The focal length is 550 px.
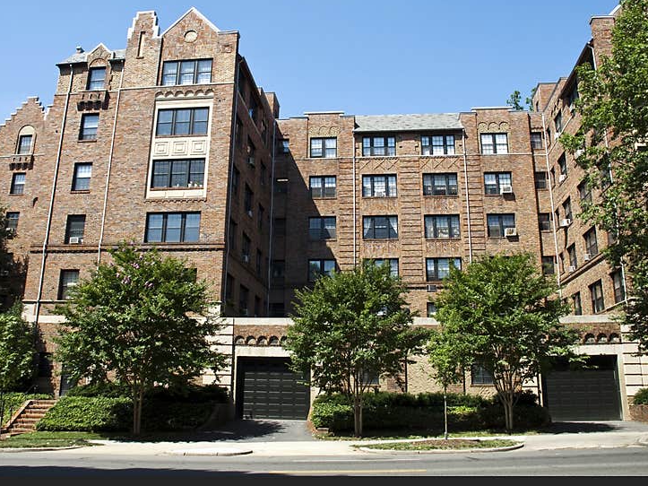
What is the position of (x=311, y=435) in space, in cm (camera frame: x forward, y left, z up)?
(2388, 54, -833)

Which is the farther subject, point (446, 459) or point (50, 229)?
point (50, 229)

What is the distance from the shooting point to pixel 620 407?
28035 mm

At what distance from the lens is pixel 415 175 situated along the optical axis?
4135 cm

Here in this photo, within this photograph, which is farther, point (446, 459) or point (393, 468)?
point (446, 459)

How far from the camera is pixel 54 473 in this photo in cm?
1190

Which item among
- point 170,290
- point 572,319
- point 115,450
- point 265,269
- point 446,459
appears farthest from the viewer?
point 265,269

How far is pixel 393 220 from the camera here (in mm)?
40705

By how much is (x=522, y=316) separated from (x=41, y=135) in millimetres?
37413

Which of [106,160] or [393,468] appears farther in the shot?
[106,160]

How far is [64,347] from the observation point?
22263 millimetres

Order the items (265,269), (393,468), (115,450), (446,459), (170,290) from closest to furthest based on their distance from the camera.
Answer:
(393,468)
(446,459)
(115,450)
(170,290)
(265,269)

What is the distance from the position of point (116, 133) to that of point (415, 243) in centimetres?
2133

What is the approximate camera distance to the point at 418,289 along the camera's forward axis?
127 ft

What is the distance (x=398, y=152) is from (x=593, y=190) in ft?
47.5

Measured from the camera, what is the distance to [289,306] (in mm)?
39288

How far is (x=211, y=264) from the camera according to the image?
3002 cm

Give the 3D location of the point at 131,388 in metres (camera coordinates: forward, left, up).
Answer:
(24.03, 8.42, -6.36)

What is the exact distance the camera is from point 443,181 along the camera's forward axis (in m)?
41.2

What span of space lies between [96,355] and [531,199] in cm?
3106

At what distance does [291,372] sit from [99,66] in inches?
916

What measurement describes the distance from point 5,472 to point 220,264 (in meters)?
18.1

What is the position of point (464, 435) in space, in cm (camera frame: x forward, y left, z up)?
(2241, -570, -779)
